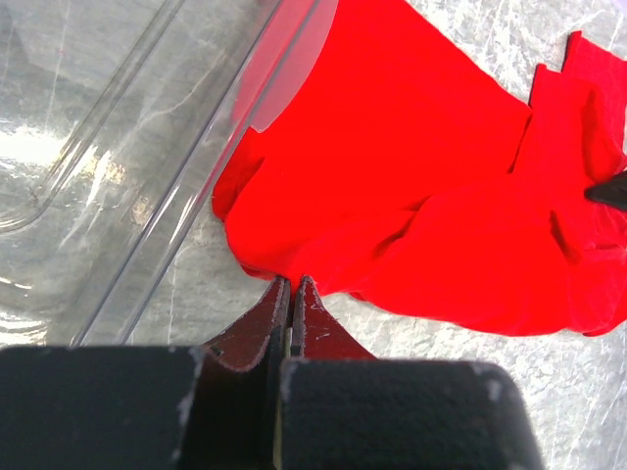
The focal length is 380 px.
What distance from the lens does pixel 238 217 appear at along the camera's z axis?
26.2cm

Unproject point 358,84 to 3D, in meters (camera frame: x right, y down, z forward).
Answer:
(0.038, -0.126, 0.315)

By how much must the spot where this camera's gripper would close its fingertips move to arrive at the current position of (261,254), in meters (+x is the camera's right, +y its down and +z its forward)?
(-0.029, -0.006, 0.117)

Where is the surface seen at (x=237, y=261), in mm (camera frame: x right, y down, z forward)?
(-53, 17, 275)

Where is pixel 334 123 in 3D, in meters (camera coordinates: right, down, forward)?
(0.018, -0.091, 0.306)

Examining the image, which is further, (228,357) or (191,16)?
(191,16)

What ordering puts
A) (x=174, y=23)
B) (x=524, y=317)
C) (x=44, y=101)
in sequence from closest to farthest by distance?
(x=44, y=101), (x=174, y=23), (x=524, y=317)

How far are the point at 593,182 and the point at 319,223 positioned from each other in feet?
1.260

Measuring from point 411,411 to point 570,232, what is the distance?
1.642 feet

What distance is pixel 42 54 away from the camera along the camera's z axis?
0.699ft

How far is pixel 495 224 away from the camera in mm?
387

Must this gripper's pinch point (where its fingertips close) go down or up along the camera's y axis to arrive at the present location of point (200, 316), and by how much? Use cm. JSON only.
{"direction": "down", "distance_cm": 3.7}

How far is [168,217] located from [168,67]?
0.319ft

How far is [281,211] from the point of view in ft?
0.920

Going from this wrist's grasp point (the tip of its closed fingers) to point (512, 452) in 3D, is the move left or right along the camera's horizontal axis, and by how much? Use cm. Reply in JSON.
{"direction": "right", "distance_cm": 2.1}

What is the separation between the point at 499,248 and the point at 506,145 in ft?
0.360

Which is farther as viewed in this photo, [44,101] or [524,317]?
[524,317]

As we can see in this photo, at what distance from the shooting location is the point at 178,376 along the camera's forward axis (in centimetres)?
3.3

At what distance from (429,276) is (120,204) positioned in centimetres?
26.0

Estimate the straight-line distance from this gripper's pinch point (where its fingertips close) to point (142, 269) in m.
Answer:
0.140

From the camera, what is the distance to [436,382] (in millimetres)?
32

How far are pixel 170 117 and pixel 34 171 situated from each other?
84 millimetres

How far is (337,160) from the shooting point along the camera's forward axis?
0.308 m

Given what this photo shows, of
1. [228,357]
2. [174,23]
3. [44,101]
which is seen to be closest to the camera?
[228,357]

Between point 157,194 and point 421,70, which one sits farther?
point 421,70

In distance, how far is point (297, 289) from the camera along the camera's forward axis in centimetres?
12.8

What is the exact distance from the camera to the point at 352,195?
0.315 metres
